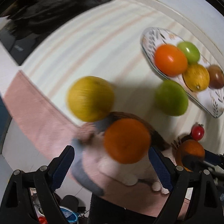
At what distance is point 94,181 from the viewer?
0.499 feet

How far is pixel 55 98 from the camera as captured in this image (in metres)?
0.167

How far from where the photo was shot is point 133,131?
0.122m

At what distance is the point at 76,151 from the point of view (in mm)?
158

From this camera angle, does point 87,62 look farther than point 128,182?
Yes

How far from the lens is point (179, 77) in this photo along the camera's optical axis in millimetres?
178

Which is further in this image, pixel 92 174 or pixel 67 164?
pixel 92 174

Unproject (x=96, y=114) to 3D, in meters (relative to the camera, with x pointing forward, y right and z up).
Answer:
(0.119, -0.017, -0.003)

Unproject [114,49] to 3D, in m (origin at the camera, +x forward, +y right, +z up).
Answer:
(0.186, 0.005, 0.126)

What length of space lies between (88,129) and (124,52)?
0.160 metres

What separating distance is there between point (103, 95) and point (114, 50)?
12.7 cm

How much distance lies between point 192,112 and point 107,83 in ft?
0.613

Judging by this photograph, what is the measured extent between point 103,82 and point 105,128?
7.5 cm

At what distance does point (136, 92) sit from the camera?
0.176 m

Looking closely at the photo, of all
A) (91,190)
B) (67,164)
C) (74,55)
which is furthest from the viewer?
(74,55)

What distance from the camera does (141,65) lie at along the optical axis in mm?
184

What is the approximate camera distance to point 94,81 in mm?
115

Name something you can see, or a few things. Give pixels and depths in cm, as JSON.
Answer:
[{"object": "bright round orange", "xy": [126, 140], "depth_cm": 11.8}]
